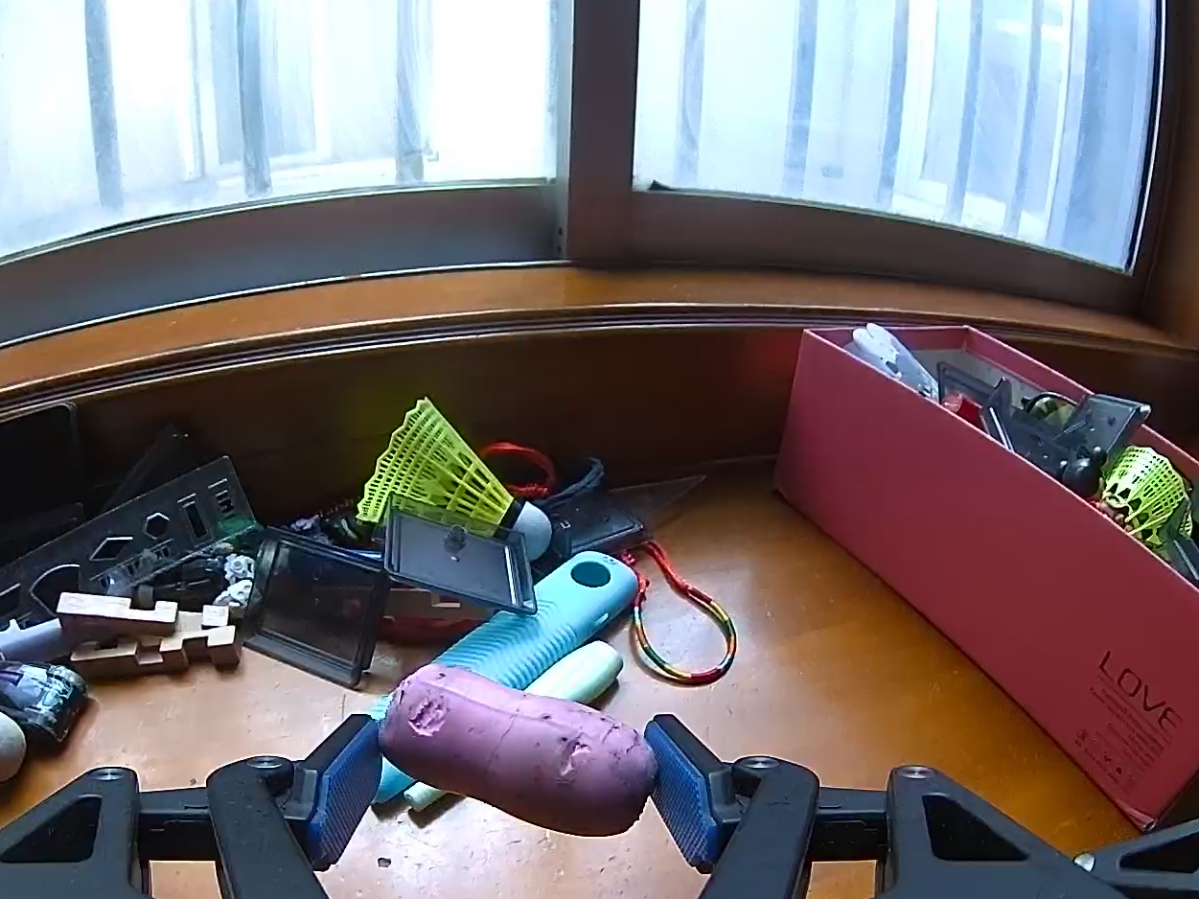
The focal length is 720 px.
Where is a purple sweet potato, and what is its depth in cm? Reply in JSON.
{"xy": [556, 764], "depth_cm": 13.3}
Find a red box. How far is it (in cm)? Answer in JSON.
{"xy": [1067, 630], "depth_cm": 22.6}
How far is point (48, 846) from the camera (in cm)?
7.2
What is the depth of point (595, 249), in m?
0.423
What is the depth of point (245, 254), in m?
0.403
